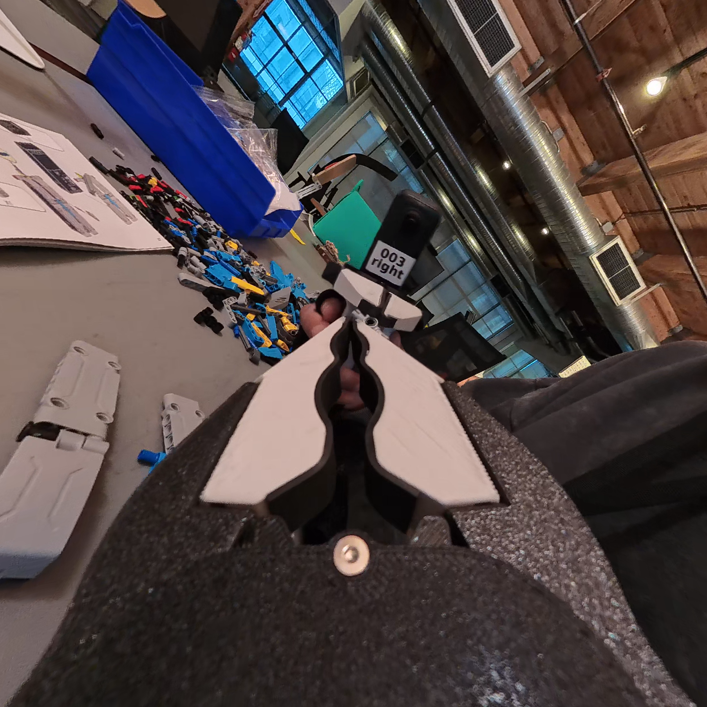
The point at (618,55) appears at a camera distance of 258 centimeters.
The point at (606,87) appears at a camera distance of 227 centimeters.
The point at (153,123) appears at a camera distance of 43 centimeters.
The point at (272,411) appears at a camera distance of 8 centimeters.
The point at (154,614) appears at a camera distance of 5 centimeters.
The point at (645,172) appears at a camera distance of 247 centimeters.
